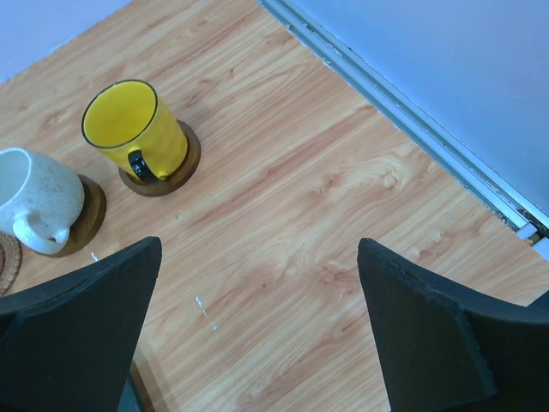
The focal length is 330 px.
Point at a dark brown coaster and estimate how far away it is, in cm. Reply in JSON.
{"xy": [87, 227], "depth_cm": 39.8}
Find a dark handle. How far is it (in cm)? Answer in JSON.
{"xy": [138, 163], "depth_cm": 32.6}
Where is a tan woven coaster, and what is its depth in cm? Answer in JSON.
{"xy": [12, 251], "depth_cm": 41.6}
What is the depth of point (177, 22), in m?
0.534
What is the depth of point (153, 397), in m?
0.319
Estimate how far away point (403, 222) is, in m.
0.336
